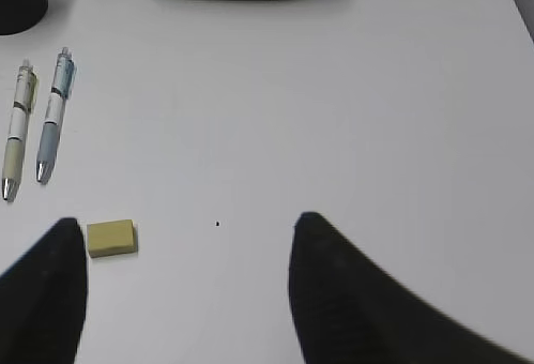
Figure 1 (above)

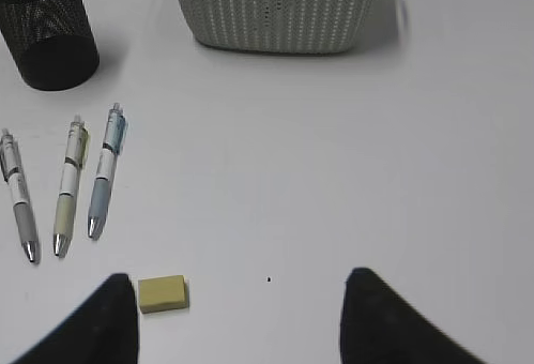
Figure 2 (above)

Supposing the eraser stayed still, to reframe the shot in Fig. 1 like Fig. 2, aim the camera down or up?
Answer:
up
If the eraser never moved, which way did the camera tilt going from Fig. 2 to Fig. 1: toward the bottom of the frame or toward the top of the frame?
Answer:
toward the bottom of the frame
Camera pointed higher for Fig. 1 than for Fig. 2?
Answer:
no
